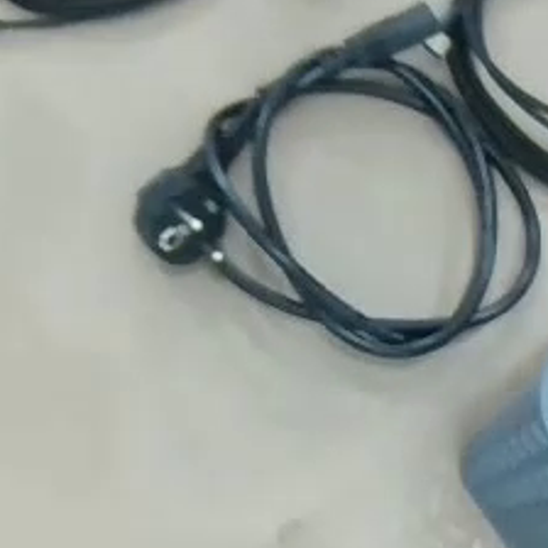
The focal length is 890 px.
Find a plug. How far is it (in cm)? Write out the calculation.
Location: (179, 216)
Edges: (159, 176), (200, 257)
Size in pixels = sqrt((200 - 159)^2 + (257 - 176)^2) = 91 px
Real size ≈ 3.9 cm
Depth = focal length * real size / size in pixels = 890 * 3.9 / 91 = 38.1 cm
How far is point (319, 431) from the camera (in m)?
0.386
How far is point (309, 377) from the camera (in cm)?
39.2
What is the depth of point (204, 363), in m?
0.389
